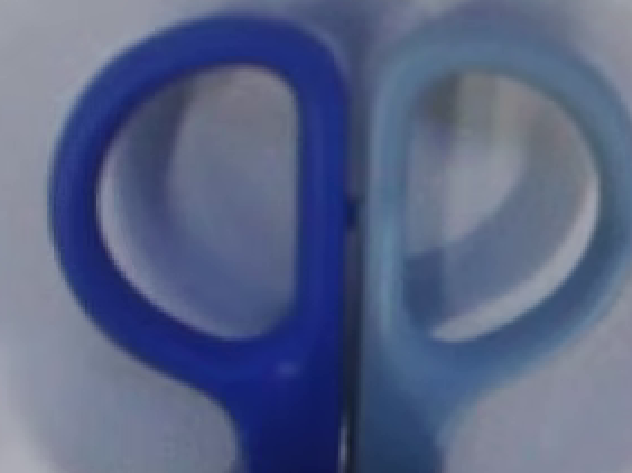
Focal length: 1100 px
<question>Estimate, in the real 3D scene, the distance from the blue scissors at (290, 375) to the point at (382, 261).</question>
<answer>1.4 cm</answer>
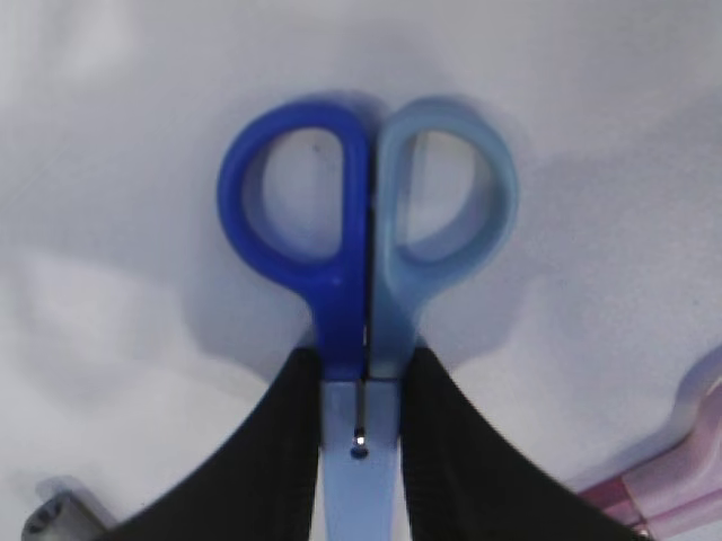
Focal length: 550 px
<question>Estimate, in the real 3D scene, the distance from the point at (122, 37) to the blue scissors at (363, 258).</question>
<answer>5.4 cm</answer>
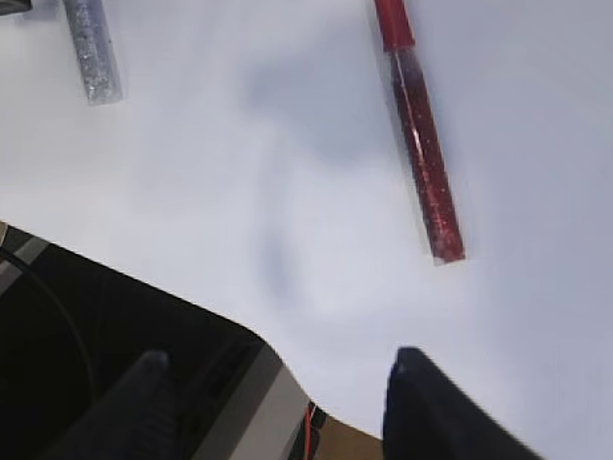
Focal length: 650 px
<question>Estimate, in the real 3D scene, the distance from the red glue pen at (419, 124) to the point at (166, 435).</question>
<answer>20.9 cm</answer>
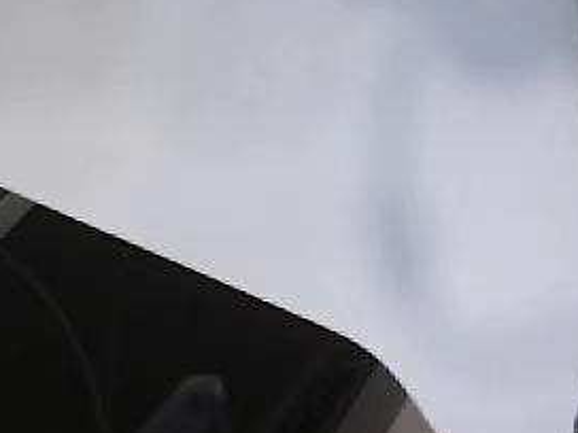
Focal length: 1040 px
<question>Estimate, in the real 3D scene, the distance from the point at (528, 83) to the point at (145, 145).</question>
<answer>11.8 cm</answer>
